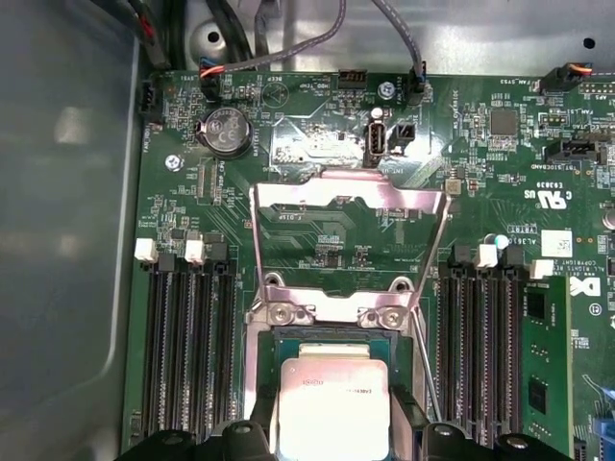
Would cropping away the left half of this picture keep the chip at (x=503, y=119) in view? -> Yes.
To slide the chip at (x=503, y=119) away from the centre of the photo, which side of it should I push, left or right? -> Left.
